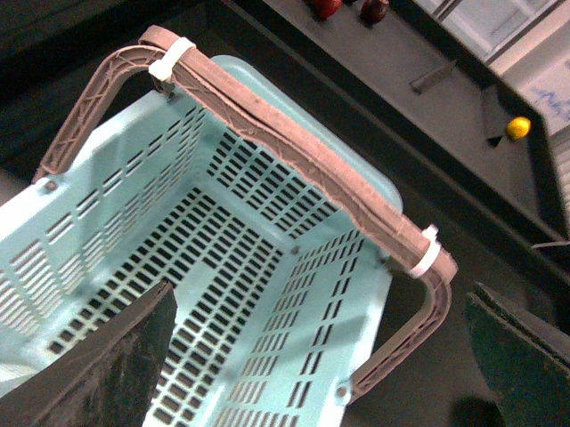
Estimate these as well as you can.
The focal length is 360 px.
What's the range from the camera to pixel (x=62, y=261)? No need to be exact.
0.31 meters
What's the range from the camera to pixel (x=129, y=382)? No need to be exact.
0.08 meters
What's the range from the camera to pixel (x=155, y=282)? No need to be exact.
0.44 meters
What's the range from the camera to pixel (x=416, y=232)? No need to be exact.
0.23 meters
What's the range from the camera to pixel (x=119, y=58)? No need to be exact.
0.21 meters
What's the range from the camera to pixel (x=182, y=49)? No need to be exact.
0.20 meters
